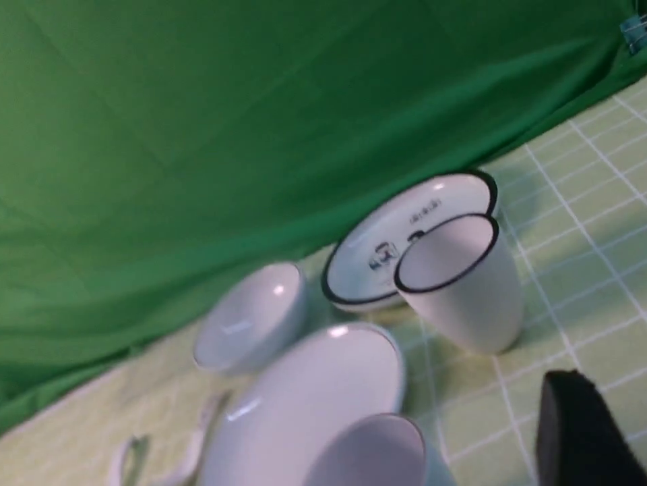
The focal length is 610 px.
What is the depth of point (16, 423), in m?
0.826
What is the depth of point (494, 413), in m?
0.378
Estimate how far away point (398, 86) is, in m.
0.626
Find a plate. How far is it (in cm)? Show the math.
Position in the image: (458, 193)
Edge pixels: (334, 304), (478, 170)
Apparent span = sqrt((478 - 334)^2 + (304 - 170)^2) = 197 px
Physical span ≈ 19.3 cm
Depth = focal length * physical span / apparent span = 610 * 19.3 / 197 = 59.8 cm
